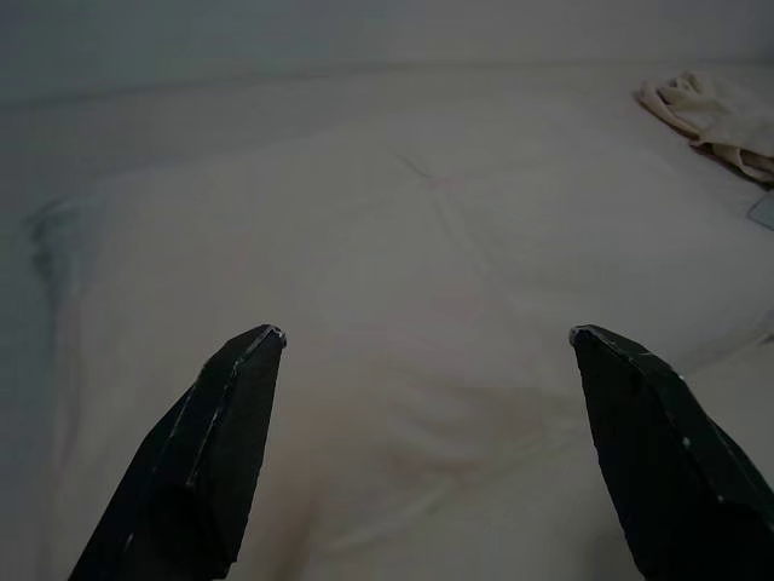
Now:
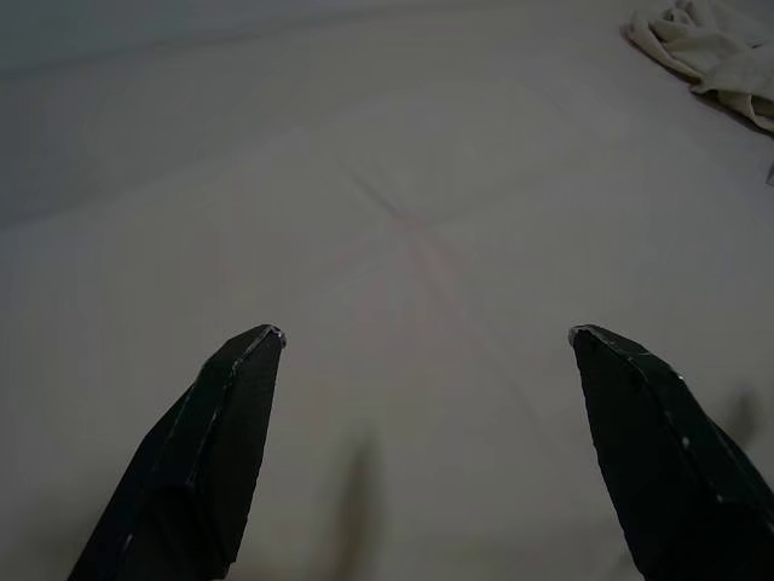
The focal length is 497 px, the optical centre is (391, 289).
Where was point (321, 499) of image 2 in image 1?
[344, 333]
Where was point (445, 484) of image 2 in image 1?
[431, 338]
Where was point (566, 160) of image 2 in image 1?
[552, 159]
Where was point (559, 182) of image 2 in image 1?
[543, 171]
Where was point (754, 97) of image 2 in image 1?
[742, 150]
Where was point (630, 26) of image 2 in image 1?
[641, 91]
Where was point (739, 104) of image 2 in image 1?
[730, 156]
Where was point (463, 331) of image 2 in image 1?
[456, 251]
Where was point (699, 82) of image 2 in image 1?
[697, 138]
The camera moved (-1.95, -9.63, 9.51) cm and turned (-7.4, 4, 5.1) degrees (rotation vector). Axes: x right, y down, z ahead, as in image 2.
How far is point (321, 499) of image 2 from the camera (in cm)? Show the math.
Same point in image 1: (344, 333)
Lens distortion: small
With the camera's turn undone = (344, 333) rotated by (7.4, -4, -5.1) degrees = (310, 274)
Parallax in y = 274 − 499 = -225 px
Pixels from centre = 274 − 289 = -15 px
Depth = (focal length × move down − pixels from centre × move ahead) / parallax = (497 × (-9.63) − (-15) × 9.51) / (-225) = (-4786.11 − (-142.65)) / (-225) = -4643.46 / (-225) = 20.6 cm
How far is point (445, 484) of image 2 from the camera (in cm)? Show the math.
Same point in image 1: (431, 338)
Lens distortion: small
With the camera's turn undone = (431, 338) rotated by (7.4, -4, -5.1) degrees = (397, 271)
Parallax in y = 271 − 484 = -213 px
Pixels from centre = 271 − 289 = -18 px
Depth = (focal length × move down − pixels from centre × move ahead) / parallax = (497 × (-9.63) − (-18) × 9.51) / (-213) = (-4786.11 − (-171.18)) / (-213) = -4614.93 / (-213) = 21.7 cm
